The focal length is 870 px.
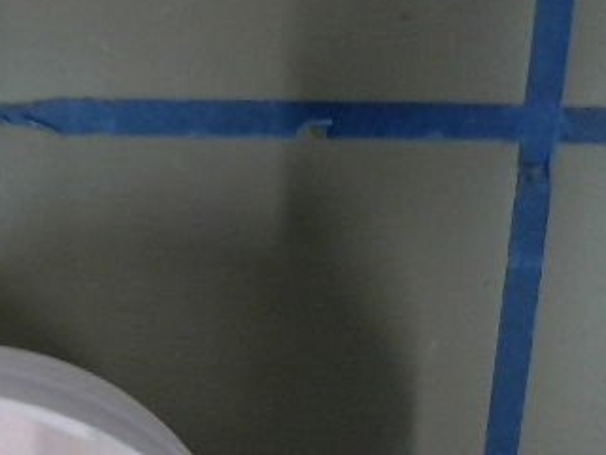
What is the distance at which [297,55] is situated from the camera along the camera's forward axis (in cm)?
21.9

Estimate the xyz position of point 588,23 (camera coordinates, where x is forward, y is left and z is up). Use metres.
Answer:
(0.227, -0.071, 0.052)

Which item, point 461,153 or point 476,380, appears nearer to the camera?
point 461,153

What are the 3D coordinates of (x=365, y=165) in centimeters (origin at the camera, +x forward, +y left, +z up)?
(23.0, -1.6, 1.6)

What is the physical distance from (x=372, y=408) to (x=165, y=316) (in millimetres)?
64

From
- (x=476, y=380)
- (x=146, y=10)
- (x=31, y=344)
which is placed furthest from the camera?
(x=476, y=380)

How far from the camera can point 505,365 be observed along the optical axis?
253 millimetres

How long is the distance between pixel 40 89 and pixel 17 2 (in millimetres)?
22

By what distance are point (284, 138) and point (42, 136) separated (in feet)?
0.203

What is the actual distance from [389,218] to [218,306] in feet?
0.169

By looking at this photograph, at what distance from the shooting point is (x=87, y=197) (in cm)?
22.2

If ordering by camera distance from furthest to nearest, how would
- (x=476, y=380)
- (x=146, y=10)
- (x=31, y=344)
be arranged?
(x=476, y=380), (x=31, y=344), (x=146, y=10)

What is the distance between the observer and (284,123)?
224mm

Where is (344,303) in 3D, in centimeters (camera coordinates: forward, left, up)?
(24.1, -1.1, -2.0)

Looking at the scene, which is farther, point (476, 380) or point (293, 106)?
point (476, 380)

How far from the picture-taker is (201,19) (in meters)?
0.213

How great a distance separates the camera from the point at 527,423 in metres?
0.260

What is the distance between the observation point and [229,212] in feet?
0.750

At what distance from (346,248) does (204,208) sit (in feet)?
0.129

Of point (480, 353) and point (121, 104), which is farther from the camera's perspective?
point (480, 353)

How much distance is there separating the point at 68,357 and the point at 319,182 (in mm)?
83

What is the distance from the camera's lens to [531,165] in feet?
0.775

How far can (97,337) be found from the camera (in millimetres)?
234
